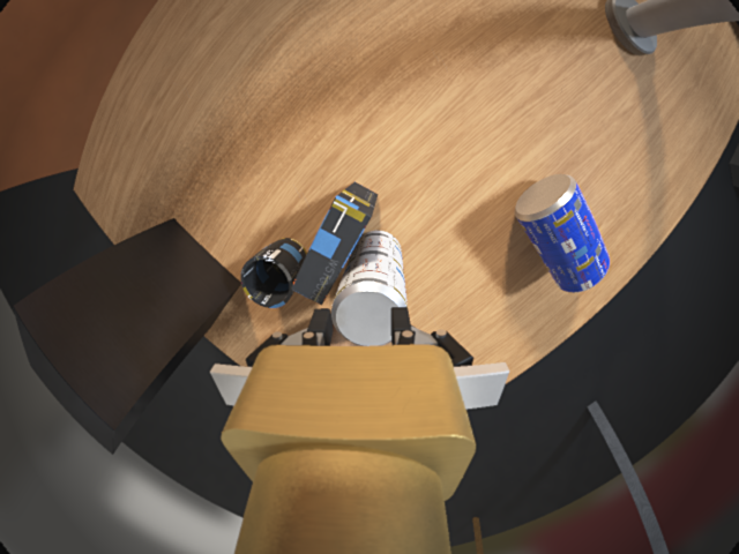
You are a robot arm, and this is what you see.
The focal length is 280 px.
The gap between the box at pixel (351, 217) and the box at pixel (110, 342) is 122 mm.
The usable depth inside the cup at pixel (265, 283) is 66 mm.
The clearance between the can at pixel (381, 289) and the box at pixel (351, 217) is 4 mm.
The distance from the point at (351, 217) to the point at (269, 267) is 167 mm.
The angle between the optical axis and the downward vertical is 25°.
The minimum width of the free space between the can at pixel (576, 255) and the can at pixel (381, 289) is 123 mm.
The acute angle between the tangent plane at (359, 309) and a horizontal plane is 0°.
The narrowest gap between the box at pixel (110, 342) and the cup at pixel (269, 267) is 50 mm.
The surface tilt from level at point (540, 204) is 89°.
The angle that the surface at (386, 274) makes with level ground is 90°.
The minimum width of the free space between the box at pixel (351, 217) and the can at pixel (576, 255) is 139 mm.
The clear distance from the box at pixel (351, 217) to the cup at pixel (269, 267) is 16 mm.
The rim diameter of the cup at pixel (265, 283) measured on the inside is 48 mm.
